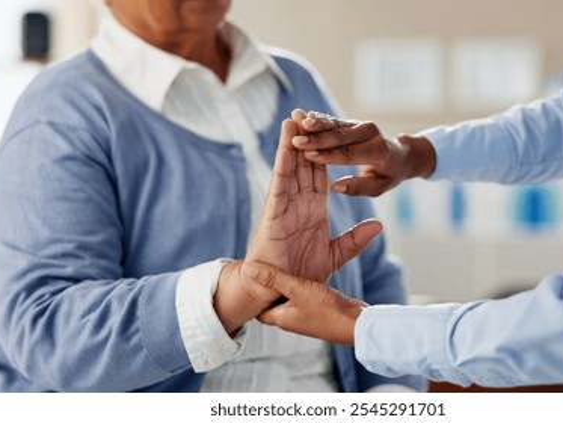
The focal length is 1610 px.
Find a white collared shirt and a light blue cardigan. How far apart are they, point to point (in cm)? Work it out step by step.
White collared shirt: pixel (221, 124), depth ≈ 193.8 cm
Light blue cardigan: pixel (123, 237), depth ≈ 184.9 cm
Offset in the image plane ≈ 17.2 cm
Depth offset = 193.8 - 184.9 = 8.9 cm
Straight-line distance = sqrt(offset in the image plane^2 + depth offset^2) = sqrt(17.2^2 + 8.9^2) = 19.4 cm
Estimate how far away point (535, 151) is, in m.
1.955
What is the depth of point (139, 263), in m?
1.858
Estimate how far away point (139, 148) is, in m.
1.848
